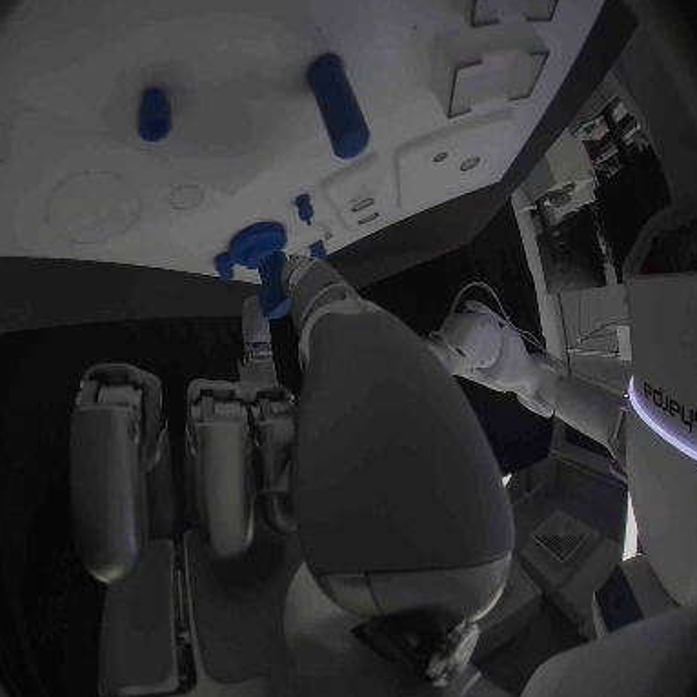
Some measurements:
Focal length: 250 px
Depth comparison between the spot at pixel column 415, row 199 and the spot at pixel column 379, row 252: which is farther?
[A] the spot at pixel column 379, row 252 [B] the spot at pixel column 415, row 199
A
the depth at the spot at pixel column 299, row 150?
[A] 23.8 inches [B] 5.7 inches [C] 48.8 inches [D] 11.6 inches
B
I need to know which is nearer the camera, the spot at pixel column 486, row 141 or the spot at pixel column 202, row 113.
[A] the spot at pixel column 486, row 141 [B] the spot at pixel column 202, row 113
B
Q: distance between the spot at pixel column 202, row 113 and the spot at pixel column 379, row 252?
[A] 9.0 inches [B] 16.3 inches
B
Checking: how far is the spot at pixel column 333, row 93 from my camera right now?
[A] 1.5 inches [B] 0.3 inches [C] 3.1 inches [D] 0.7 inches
C
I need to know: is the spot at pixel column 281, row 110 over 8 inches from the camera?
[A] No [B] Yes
A
